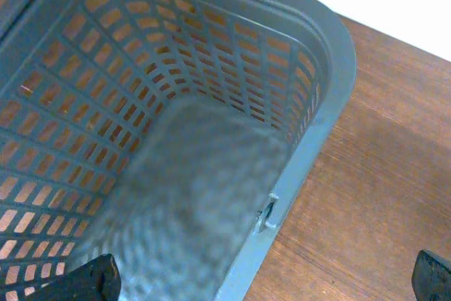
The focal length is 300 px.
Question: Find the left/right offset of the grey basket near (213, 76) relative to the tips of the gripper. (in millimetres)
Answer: I'd say 77 millimetres to the left.

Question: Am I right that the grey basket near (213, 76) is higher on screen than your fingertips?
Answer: Yes.

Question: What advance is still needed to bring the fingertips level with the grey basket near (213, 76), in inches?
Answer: Estimated 14.1 inches.

